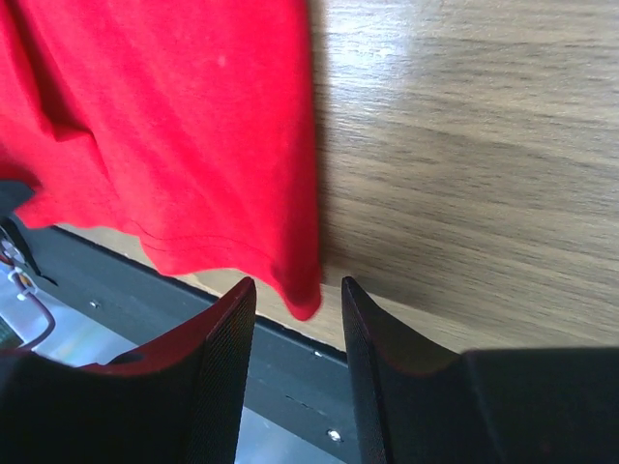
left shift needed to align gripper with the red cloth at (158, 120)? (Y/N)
Y.
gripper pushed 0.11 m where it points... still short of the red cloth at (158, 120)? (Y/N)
N.
